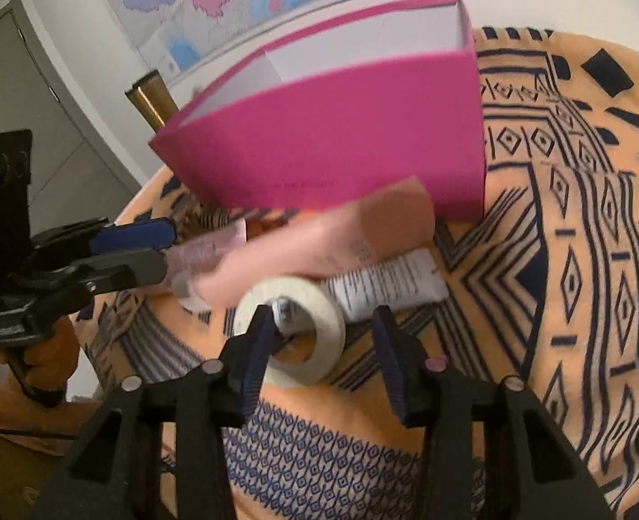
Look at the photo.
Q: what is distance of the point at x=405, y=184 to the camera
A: Maybe 11.5 cm.
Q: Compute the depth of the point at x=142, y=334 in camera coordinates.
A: Somewhere near 21.7 cm.
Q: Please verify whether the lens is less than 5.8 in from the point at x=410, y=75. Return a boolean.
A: true
